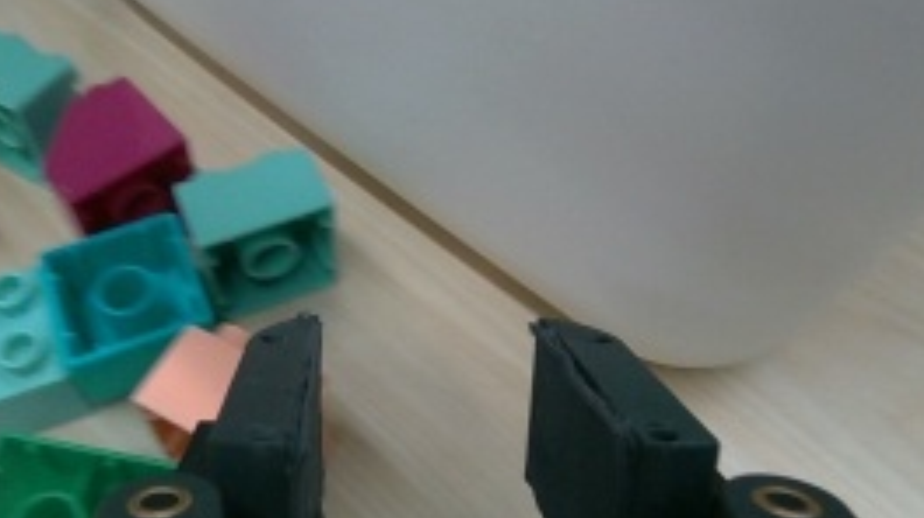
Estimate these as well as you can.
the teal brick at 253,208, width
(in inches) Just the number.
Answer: 1.2
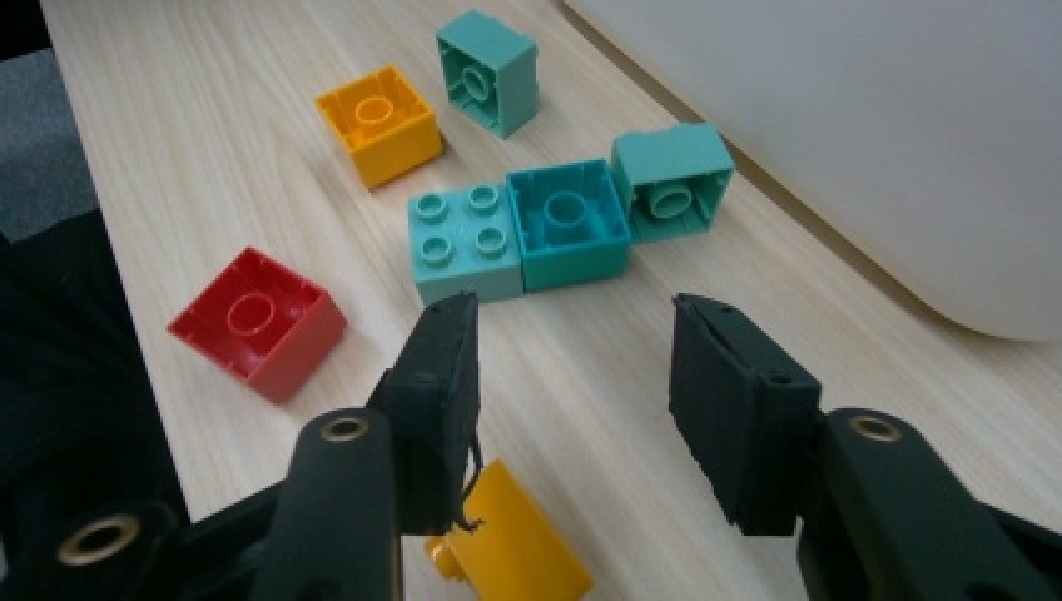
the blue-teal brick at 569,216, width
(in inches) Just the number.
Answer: 1.3
